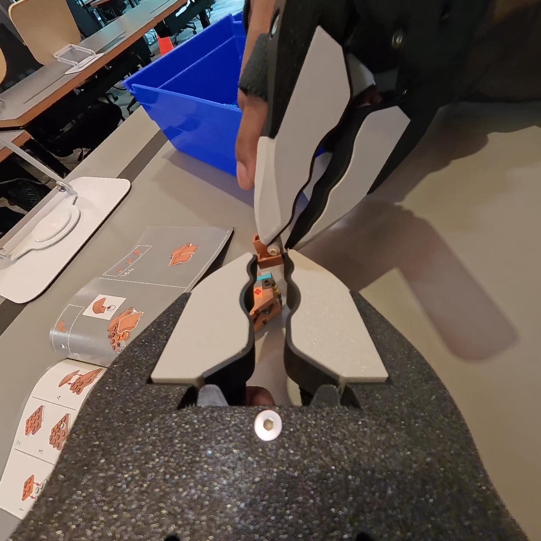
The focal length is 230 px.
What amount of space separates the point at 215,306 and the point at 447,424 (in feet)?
0.246

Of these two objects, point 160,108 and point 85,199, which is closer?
point 160,108

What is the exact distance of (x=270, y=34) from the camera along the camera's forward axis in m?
0.092

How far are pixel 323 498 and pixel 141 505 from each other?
32mm

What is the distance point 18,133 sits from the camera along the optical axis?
1.125m

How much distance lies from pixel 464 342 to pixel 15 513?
1.122 feet

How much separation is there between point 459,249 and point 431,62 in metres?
0.145

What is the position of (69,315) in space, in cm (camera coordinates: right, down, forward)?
(-18.3, 4.1, 20.7)

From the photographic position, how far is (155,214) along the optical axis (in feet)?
1.032

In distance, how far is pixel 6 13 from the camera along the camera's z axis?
6.564 ft

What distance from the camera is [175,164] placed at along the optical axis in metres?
0.370

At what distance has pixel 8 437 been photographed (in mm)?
200

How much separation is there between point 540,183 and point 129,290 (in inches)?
15.13

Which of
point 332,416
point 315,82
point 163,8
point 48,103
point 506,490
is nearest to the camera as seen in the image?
point 332,416

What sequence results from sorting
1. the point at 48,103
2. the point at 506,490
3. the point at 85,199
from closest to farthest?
the point at 506,490 < the point at 85,199 < the point at 48,103

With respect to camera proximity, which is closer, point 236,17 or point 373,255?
point 373,255

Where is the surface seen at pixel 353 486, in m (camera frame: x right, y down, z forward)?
(0.015, 0.039, 0.041)

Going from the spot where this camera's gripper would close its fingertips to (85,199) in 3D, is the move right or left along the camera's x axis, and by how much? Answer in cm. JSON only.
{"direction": "left", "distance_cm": 30.4}

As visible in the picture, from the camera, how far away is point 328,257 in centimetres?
21.6

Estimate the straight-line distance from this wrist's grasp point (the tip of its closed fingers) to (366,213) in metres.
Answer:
0.140

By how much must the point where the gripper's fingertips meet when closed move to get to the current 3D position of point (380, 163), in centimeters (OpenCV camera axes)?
(6.0, -4.9, -2.2)

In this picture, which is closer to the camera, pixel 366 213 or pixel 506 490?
pixel 506 490

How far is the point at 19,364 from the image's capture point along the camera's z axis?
23.9 cm

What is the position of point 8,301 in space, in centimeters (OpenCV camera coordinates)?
(-34.0, 4.0, 29.5)

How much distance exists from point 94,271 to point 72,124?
213.6 cm

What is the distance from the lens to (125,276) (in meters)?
0.233

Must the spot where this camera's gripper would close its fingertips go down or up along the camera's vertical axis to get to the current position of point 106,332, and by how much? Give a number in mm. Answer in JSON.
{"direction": "down", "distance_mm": 60}
